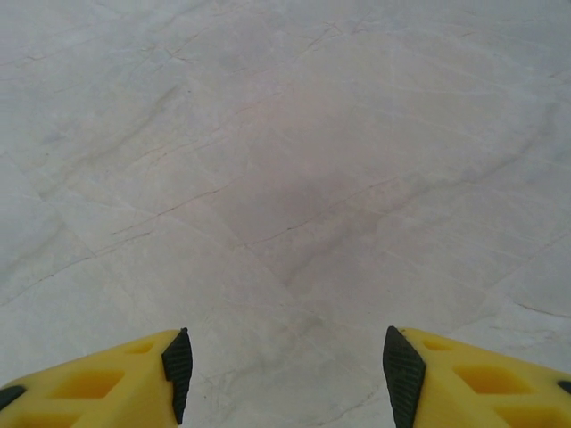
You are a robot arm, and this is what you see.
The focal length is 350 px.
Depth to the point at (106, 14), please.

22.1 cm.

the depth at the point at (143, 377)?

6.5 cm.

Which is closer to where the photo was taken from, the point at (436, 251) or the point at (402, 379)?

The point at (402, 379).

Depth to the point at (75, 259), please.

17.5 cm.

